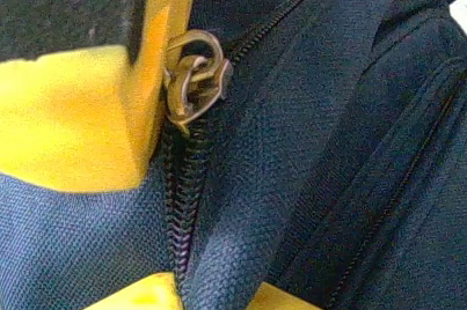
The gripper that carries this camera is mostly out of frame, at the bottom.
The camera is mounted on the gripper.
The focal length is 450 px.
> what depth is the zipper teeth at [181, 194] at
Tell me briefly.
Approximately 8.3 centimetres.
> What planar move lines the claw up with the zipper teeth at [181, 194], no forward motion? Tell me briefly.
Translate 0.3 centimetres left and 2.5 centimetres up.
